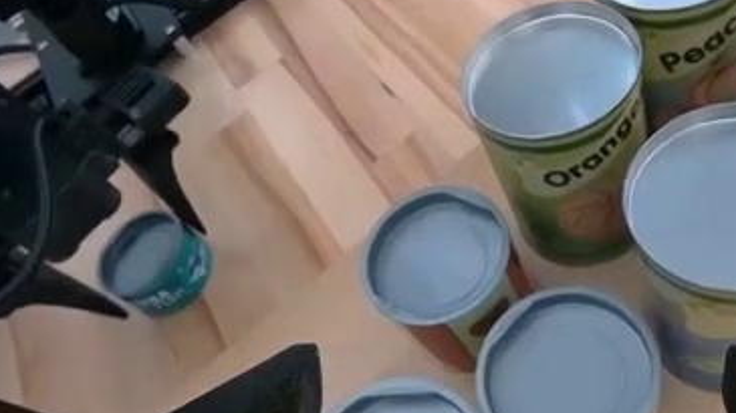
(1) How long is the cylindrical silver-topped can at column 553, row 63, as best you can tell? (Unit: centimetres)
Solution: approximately 11.5 centimeters
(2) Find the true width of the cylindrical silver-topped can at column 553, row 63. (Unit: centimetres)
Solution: approximately 6.5 centimeters
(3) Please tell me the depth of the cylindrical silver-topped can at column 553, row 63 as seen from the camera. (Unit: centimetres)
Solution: approximately 24.9 centimeters
